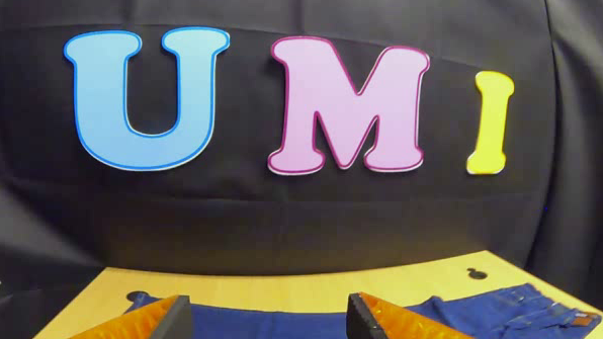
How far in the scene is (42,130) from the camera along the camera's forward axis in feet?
1.707

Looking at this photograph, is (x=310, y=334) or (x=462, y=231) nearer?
(x=310, y=334)

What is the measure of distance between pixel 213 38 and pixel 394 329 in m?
0.627

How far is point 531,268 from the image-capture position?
0.994 m

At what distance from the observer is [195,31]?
563mm

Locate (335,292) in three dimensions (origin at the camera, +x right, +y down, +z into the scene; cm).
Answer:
(8.5, 33.4, 72.0)

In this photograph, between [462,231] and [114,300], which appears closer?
[114,300]

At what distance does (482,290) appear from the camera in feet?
2.303

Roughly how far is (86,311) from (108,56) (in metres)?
0.611

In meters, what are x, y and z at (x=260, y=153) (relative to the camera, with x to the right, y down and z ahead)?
(-0.084, -0.037, 0.659)

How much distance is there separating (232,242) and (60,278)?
1.582 ft

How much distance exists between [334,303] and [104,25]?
83.5cm

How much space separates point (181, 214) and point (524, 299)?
0.863 m

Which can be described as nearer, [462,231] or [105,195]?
[105,195]

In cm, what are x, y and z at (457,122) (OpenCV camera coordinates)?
(41.0, -13.1, 76.8)

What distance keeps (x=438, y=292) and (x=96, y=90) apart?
0.938m

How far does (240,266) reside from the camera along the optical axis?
0.730 meters

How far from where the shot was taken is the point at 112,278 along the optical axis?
666 mm

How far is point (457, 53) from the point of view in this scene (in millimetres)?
731

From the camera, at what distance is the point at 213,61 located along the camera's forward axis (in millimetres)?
589

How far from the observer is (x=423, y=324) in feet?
0.368
